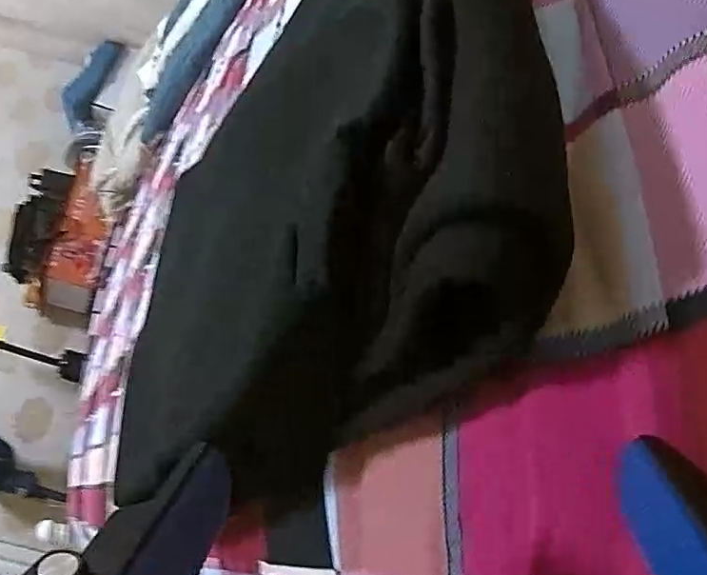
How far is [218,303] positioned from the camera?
0.21 m

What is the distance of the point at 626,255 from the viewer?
119 mm

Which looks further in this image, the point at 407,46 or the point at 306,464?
the point at 306,464

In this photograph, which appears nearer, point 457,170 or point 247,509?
point 457,170

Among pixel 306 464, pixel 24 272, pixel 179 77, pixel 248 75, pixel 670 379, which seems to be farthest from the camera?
pixel 24 272

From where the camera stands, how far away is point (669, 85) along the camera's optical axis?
0.12 metres

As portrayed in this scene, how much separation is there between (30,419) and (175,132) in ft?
5.04

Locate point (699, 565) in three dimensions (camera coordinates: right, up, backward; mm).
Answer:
(49, -41, -68)

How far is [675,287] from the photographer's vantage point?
4.13 inches

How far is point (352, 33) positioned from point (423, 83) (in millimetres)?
52

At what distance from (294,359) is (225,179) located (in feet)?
0.38

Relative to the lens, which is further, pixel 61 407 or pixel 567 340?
pixel 61 407

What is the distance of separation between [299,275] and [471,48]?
69 millimetres

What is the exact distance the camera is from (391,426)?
17.6cm

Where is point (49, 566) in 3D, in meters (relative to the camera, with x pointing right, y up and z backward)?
(-0.047, -0.041, -0.073)

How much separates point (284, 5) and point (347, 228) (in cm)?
55.8

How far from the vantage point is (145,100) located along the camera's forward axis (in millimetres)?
1230

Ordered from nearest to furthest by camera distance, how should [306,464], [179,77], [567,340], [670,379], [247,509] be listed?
[670,379]
[567,340]
[306,464]
[247,509]
[179,77]

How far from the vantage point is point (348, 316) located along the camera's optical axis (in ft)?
0.47

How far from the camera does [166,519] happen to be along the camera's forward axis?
9.0cm

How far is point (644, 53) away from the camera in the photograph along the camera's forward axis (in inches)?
5.06

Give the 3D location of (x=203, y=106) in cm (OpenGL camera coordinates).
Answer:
(-23.4, 27.4, -84.6)

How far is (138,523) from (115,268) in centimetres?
127.9
